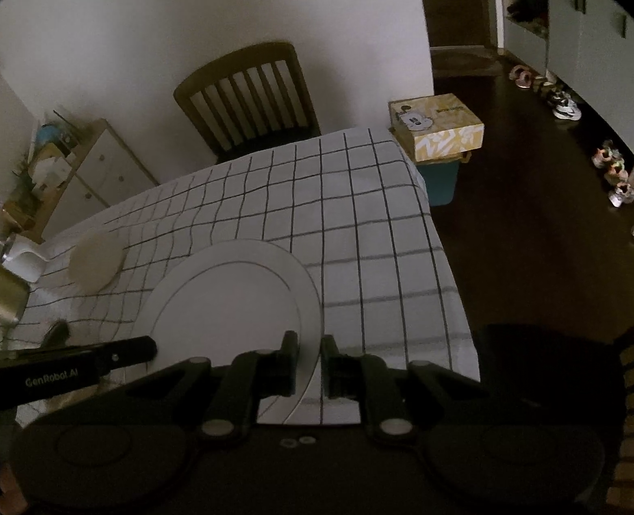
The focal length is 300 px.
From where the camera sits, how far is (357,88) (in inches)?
39.06

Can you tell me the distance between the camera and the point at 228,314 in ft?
0.60

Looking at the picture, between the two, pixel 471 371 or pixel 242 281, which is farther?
pixel 471 371

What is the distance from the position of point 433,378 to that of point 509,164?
1.59 m

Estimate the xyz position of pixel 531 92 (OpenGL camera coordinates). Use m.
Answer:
(1.545, 1.202, -1.516)

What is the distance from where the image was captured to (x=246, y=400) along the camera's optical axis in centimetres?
6.5

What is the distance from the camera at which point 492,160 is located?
128.9 cm

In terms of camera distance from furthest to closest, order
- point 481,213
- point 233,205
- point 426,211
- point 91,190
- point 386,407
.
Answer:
point 481,213, point 91,190, point 233,205, point 426,211, point 386,407

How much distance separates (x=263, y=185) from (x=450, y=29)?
269.7cm

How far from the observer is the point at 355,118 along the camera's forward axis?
1.10m

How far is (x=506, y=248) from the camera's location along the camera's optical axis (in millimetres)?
1050

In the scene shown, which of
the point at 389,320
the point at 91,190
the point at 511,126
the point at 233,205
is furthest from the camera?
the point at 511,126

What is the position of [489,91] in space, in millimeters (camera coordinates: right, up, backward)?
(1188, 1152, -1602)

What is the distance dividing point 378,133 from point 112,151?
1156 millimetres

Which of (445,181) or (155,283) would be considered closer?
(155,283)

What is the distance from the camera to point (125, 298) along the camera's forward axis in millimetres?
392

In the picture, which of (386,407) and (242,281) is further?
(242,281)

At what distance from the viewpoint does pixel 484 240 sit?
3.599 ft

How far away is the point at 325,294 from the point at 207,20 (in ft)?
3.27

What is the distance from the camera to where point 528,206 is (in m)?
1.11

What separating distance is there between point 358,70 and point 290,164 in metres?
0.75

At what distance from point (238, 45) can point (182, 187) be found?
27.02 inches

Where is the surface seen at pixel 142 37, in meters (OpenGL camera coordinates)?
(-0.603, 0.787, -0.720)
